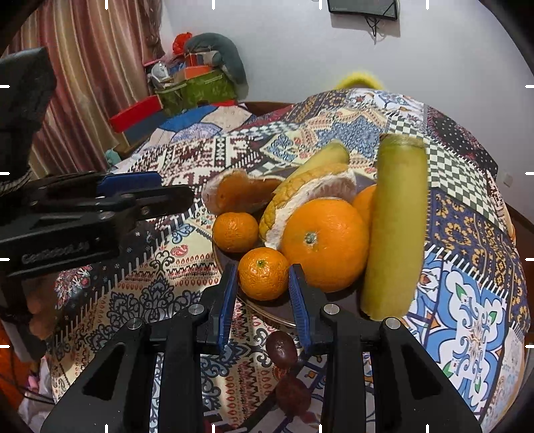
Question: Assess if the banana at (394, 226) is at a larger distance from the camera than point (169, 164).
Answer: no

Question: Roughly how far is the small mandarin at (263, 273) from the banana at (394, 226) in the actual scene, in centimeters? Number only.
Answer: 7.8

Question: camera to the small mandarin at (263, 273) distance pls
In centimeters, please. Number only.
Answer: 11.5

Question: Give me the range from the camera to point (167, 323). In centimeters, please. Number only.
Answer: 6.8

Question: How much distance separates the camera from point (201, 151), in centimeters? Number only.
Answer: 29.5

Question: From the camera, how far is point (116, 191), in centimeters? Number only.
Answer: 13.2

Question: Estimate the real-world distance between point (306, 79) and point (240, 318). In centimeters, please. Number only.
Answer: 146.3

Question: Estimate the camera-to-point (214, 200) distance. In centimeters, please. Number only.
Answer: 14.9

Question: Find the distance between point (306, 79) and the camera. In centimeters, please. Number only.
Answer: 113.2

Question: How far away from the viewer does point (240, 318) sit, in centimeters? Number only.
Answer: 13.8

